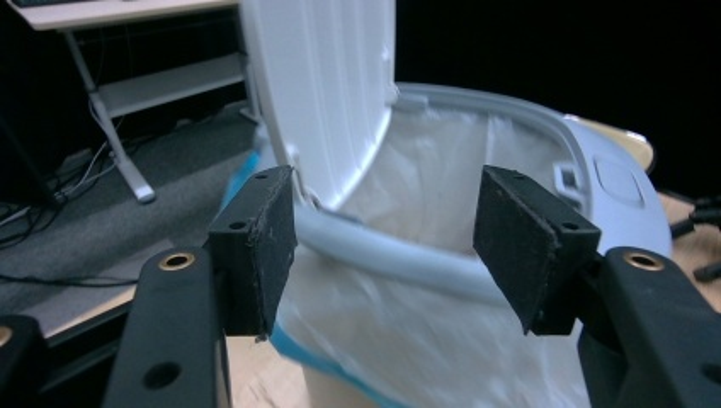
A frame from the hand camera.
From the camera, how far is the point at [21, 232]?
138.4 centimeters.
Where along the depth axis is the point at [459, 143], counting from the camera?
29.6 centimeters.
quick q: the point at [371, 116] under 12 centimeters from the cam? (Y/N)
N.
